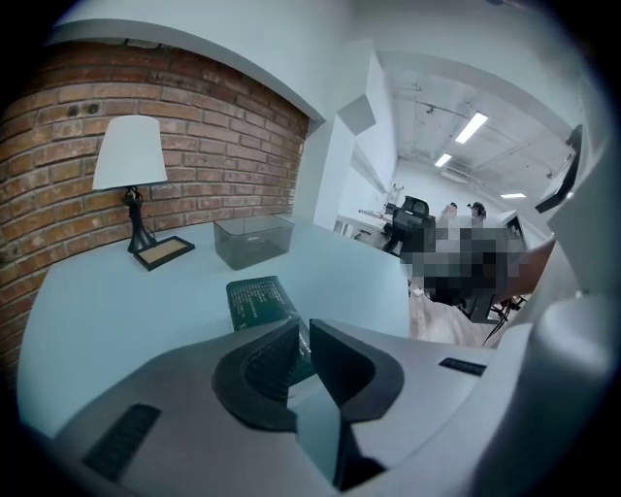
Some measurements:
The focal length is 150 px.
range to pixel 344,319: 10.9 inches.
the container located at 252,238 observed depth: 13.4 inches.
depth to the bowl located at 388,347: Not in frame.
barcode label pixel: Not visible.
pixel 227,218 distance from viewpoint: 25.7 inches.
